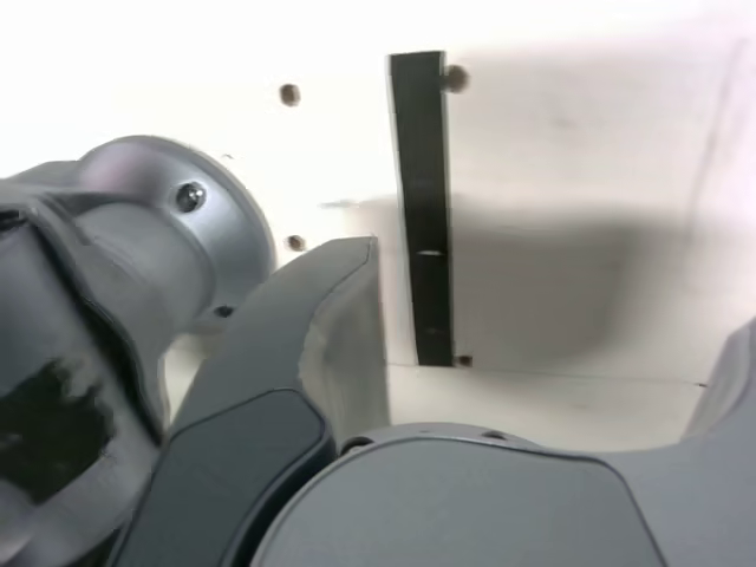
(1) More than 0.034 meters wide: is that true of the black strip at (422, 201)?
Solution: Nope.
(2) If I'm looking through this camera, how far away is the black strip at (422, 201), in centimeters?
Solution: Approximately 19.3 centimeters.
